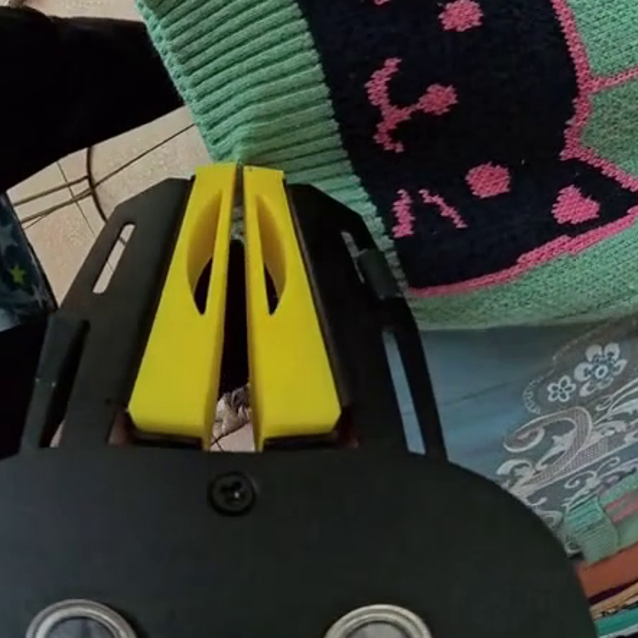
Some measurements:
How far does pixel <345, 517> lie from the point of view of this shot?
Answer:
Approximately 0.055 metres
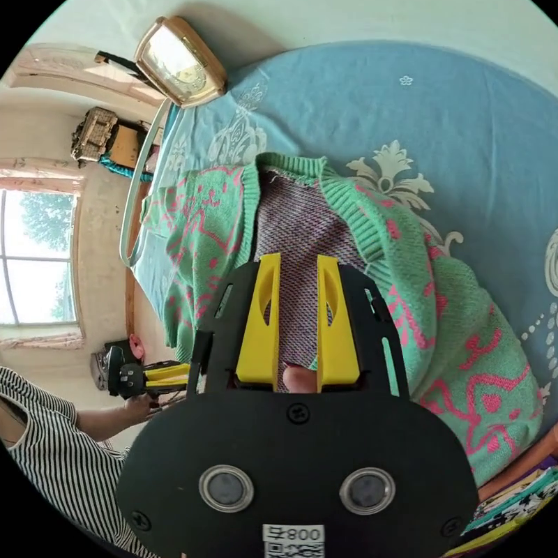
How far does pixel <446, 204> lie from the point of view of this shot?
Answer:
Approximately 0.178 metres
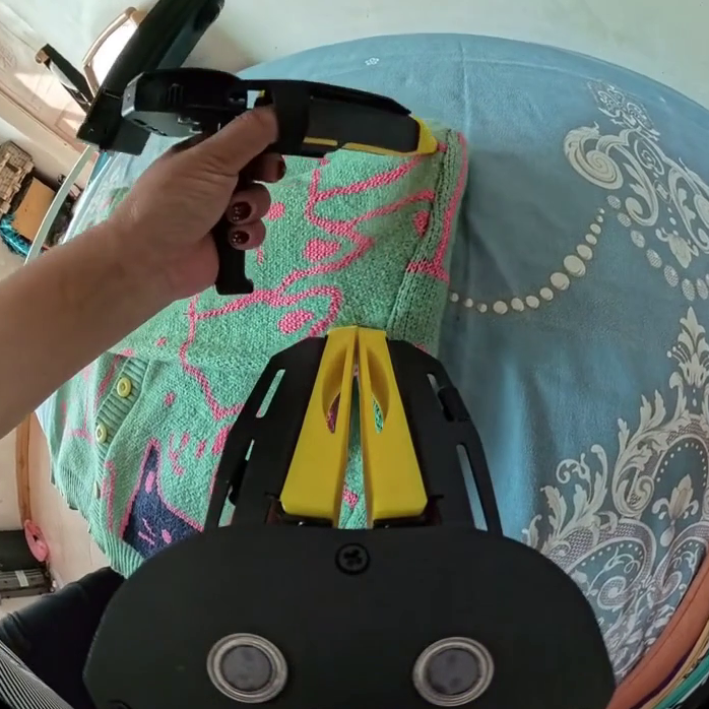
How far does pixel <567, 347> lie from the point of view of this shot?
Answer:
Approximately 0.180 metres
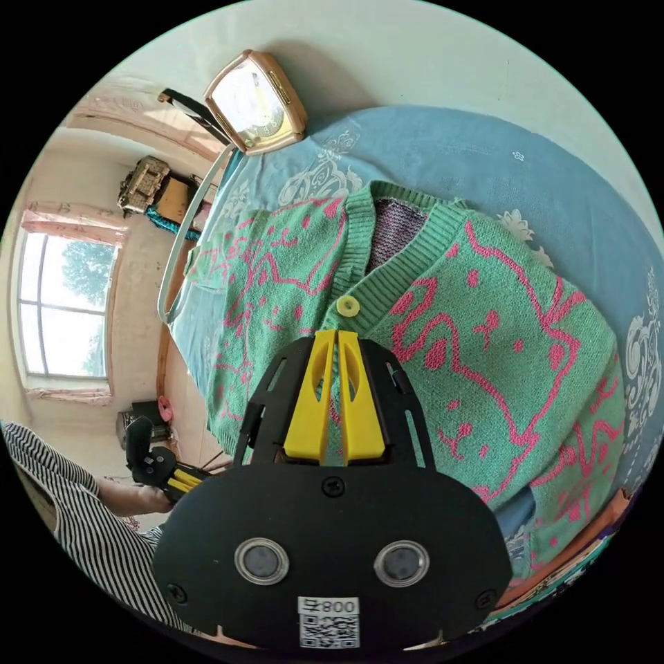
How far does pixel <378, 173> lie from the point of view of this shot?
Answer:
Approximately 0.265 metres
